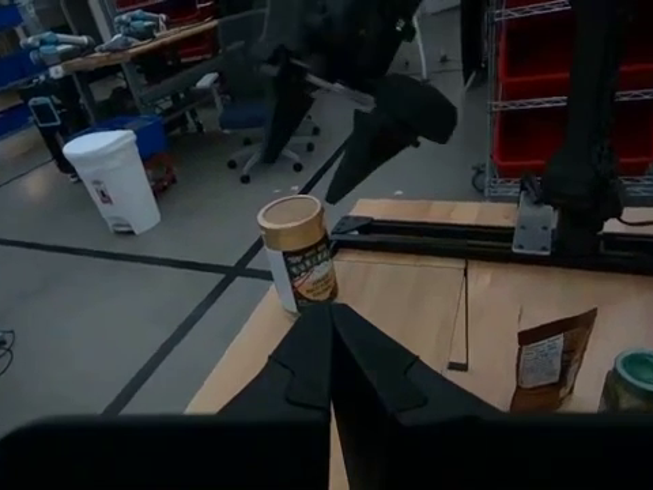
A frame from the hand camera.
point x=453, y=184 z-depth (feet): 8.4
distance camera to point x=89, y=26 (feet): 16.7
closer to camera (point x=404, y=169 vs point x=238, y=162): point x=404, y=169
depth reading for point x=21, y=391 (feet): 5.7
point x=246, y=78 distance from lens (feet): 10.3
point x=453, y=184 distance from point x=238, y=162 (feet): 5.5
